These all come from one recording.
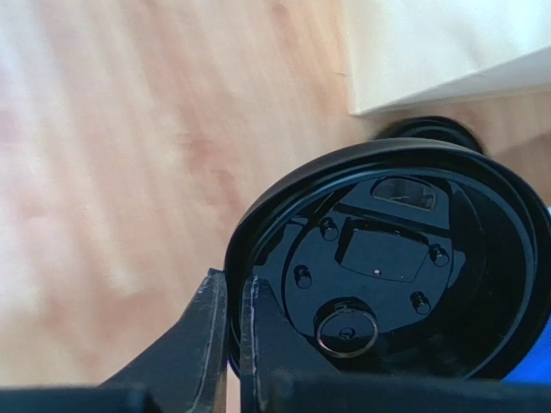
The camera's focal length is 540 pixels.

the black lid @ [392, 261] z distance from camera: 153 mm
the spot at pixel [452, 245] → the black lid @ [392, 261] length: 17 mm
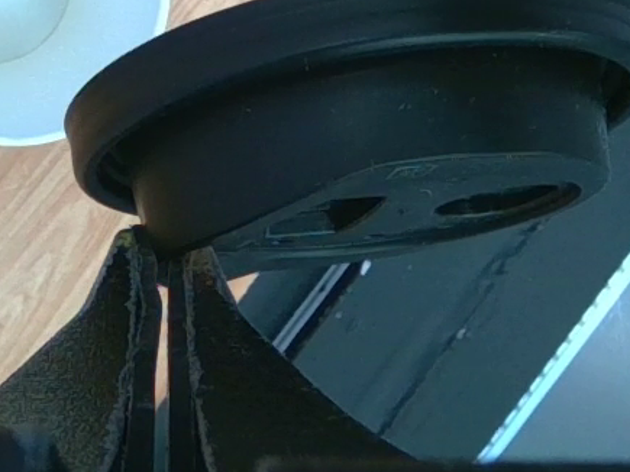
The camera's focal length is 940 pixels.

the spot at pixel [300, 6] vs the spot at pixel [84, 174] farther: the spot at pixel [84, 174]
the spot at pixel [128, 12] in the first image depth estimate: 316 mm
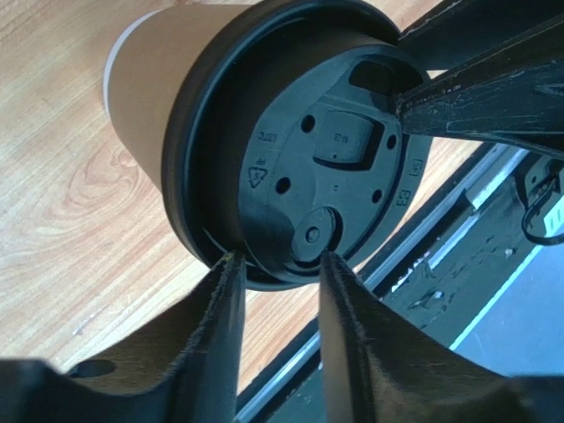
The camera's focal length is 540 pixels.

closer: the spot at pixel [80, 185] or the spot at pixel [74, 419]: the spot at pixel [74, 419]
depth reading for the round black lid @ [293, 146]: 136 mm
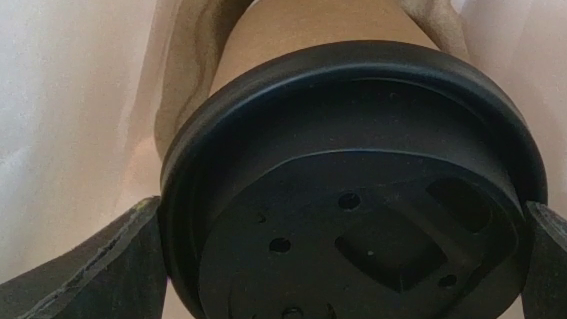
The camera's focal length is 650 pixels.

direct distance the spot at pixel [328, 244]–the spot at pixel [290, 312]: 20 mm
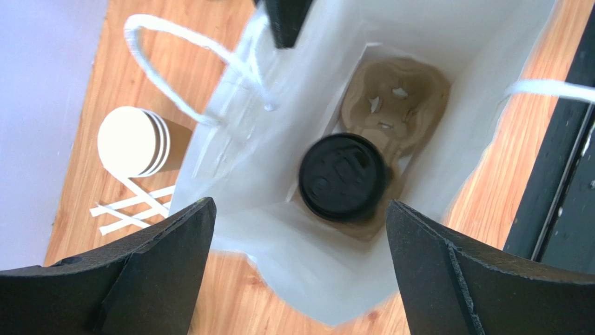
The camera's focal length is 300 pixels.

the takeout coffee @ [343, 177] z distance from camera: 265 mm
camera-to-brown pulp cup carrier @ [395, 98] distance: 352 mm
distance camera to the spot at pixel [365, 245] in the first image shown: 151 mm
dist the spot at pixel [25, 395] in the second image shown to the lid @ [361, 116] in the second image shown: 54 mm
